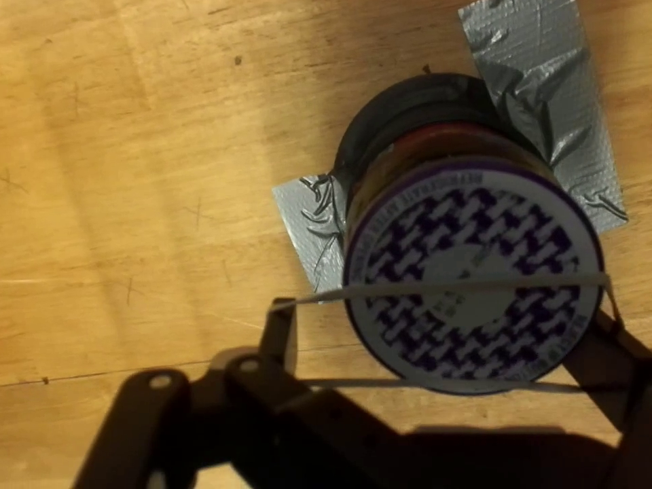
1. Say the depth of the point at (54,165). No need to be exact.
~28 cm
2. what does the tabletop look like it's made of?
It looks like light-coloured wood.
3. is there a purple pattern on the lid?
Yes, the lid has a purple woven-looking pattern on it.
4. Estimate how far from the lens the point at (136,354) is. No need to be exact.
~31 cm
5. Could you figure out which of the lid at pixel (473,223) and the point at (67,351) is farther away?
The point at (67,351)
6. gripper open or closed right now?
Open, fingers spread apart
